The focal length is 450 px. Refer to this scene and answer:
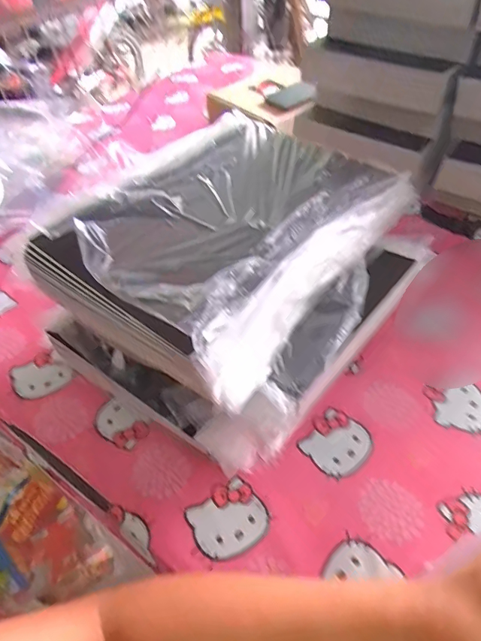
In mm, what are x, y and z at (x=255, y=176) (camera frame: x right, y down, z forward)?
(19, -181, 557)

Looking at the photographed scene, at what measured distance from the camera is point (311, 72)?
820mm

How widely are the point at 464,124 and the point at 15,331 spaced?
2.589ft

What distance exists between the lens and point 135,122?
1029mm

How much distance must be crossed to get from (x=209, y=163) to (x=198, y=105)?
79.8 centimetres

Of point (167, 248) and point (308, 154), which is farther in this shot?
point (308, 154)

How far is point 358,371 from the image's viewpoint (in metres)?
0.59

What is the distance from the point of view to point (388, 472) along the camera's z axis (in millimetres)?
500

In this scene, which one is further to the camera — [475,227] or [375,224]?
[475,227]

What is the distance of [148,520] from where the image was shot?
47.3 centimetres

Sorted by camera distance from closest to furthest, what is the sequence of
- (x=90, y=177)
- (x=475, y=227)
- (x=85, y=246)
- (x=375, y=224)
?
(x=85, y=246) < (x=375, y=224) < (x=475, y=227) < (x=90, y=177)

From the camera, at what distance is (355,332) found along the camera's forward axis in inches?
18.39

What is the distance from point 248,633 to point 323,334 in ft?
0.90

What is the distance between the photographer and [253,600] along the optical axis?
265 mm

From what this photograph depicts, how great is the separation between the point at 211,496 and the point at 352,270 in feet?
0.98

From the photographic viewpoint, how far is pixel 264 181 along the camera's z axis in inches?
21.66

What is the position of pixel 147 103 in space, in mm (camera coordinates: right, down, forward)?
(-219, -512, 1053)

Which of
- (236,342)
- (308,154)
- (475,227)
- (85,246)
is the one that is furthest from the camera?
(475,227)

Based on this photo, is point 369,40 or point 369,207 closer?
point 369,207

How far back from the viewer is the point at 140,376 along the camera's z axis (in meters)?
0.50

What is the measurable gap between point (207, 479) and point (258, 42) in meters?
1.65

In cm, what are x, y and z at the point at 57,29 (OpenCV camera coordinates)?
(-64.2, -102.2, 156.6)

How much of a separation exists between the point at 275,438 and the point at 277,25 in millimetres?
1764
